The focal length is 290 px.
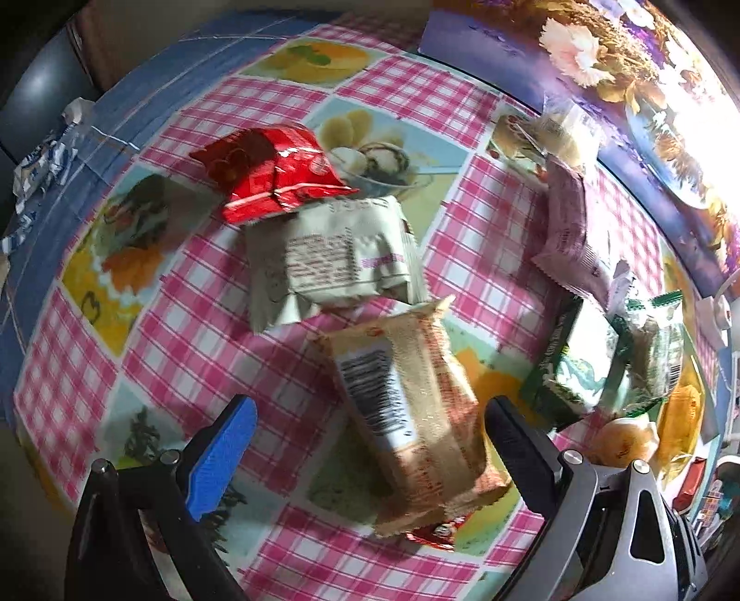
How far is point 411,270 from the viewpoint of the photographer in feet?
0.417

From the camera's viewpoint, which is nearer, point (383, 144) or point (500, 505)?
point (500, 505)

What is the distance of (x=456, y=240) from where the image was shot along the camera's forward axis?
0.154 metres

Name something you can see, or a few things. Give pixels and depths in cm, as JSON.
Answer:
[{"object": "pink packet", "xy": [573, 235], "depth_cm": 12.9}, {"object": "white packet", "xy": [329, 259], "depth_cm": 12.6}, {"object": "red packet", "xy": [272, 171], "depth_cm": 11.0}, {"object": "beige snack packet", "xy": [416, 416], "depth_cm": 9.6}, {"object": "green biscuit packet", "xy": [573, 366], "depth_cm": 11.8}]

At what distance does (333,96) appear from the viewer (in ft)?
0.577

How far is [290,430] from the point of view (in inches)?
4.86

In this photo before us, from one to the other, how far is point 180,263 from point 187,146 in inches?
4.22

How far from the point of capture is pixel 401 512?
3.59 inches

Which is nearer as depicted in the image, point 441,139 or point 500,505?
point 500,505

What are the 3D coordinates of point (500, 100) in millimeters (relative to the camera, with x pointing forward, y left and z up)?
(201, -133, 220)

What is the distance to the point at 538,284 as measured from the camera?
0.154 metres

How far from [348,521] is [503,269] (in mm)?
163

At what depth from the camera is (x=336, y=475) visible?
12.0 centimetres

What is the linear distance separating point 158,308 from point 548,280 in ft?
0.777

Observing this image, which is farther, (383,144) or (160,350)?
(383,144)

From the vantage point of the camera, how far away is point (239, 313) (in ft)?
0.438

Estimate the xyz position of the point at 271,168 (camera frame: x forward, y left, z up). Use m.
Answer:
(0.109, 0.043, 0.066)

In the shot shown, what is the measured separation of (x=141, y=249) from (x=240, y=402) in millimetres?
129
